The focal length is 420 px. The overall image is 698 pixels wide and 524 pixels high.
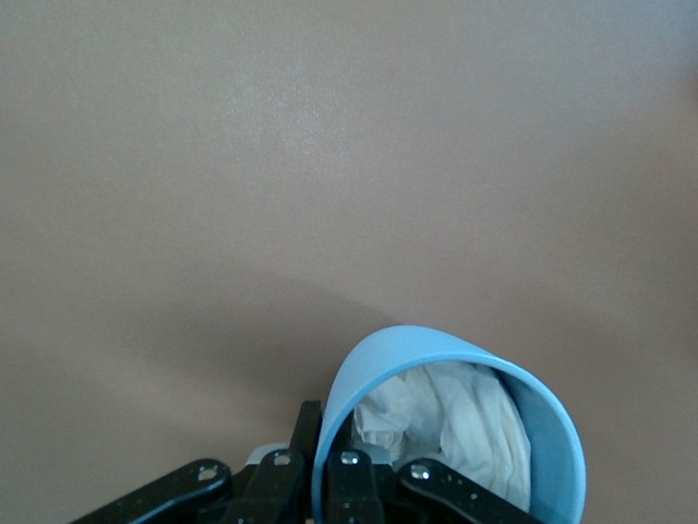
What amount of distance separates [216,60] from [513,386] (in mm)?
196

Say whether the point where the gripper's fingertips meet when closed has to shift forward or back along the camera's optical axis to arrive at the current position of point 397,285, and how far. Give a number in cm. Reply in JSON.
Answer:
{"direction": "forward", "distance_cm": 5.6}

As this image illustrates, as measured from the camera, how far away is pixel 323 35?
0.207 metres

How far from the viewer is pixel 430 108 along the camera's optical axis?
21.4 centimetres

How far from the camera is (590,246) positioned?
225 millimetres

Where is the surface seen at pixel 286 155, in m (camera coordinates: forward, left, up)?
(0.211, 0.033, 0.055)

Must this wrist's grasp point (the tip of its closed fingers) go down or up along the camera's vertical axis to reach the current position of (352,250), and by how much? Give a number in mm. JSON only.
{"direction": "up", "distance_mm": 71}

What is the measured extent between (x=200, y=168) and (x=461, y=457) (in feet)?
0.565

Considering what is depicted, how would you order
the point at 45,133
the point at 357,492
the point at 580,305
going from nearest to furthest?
the point at 357,492, the point at 45,133, the point at 580,305

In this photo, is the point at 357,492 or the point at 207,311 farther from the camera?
the point at 207,311

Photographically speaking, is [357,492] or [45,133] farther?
[45,133]

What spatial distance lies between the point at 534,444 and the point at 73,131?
0.239 metres

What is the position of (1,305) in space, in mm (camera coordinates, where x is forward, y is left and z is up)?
(207, 173, -19)

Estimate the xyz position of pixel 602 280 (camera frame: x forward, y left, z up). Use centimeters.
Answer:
(22.7, -13.6, -0.7)

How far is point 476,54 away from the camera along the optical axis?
0.213 metres

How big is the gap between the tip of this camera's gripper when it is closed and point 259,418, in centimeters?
7.1

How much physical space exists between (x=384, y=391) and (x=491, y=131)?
14.6 cm

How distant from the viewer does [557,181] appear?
0.221m

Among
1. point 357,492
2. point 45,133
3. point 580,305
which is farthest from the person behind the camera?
point 580,305

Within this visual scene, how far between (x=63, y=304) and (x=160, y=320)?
0.157 feet

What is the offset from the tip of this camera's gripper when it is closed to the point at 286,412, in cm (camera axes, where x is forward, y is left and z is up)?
(5.7, 2.4, -1.4)

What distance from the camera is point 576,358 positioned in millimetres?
230

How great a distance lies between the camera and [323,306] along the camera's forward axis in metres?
0.218

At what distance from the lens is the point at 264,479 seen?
108 mm

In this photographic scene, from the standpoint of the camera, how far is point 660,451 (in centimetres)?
23.8

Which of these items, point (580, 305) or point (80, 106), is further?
point (580, 305)

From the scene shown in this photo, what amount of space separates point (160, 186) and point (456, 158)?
14.9 centimetres
